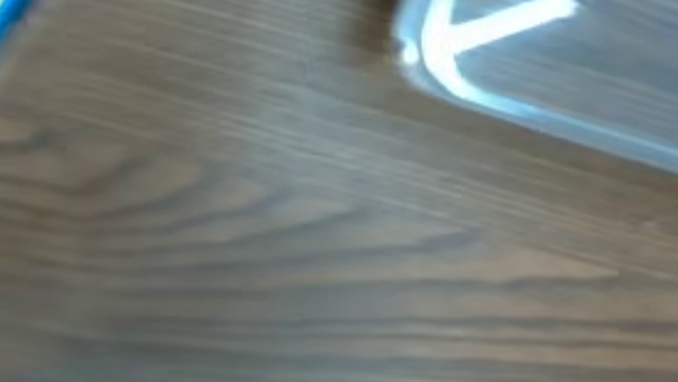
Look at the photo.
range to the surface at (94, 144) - 319mm.
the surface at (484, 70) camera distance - 339mm.
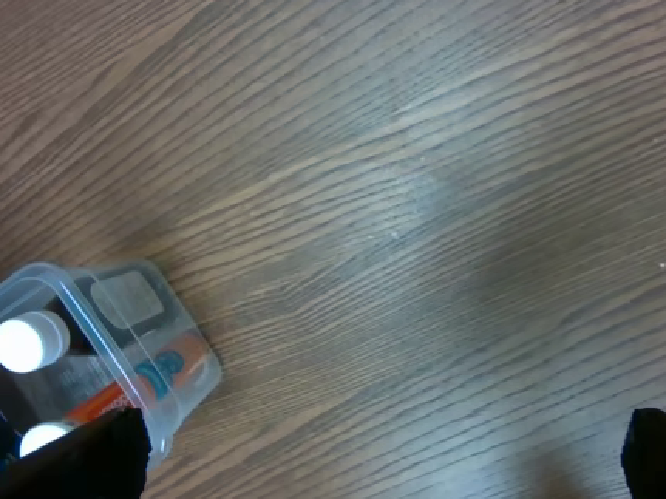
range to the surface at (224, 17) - 344mm.
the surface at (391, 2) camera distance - 315mm.
